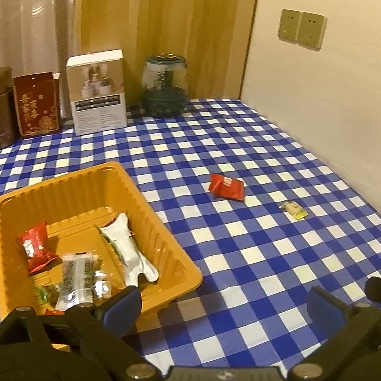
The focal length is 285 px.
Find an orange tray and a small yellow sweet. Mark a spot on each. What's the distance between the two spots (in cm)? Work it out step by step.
Orange tray: pixel (171, 254), depth ≈ 30.7 cm
Small yellow sweet: pixel (294, 210), depth ≈ 47.5 cm
Gap across the image ≈ 18.6 cm
Depth gap = 47.5 − 30.7 = 16.8 cm
Straight-line distance = √(gap across the image² + depth gap²) = √(18.6² + 16.8²) = 25.1 cm
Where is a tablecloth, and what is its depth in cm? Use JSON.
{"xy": [270, 246], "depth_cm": 41.7}
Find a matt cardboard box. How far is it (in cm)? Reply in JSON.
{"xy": [97, 92], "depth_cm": 56.8}
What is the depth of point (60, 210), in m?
0.394
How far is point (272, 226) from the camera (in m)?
0.451
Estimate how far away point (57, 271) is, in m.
0.332
